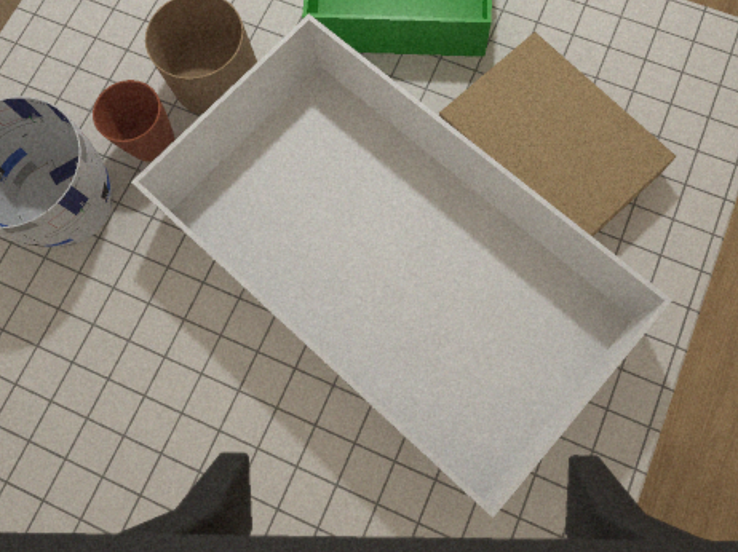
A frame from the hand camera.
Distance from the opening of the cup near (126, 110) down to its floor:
4.4 cm
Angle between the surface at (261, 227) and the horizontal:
0°
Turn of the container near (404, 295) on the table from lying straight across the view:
43°
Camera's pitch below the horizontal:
75°
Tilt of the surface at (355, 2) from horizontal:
0°
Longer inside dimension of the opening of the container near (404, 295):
30.2 cm
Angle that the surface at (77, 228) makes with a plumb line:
10°
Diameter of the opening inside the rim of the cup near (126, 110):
4.6 cm
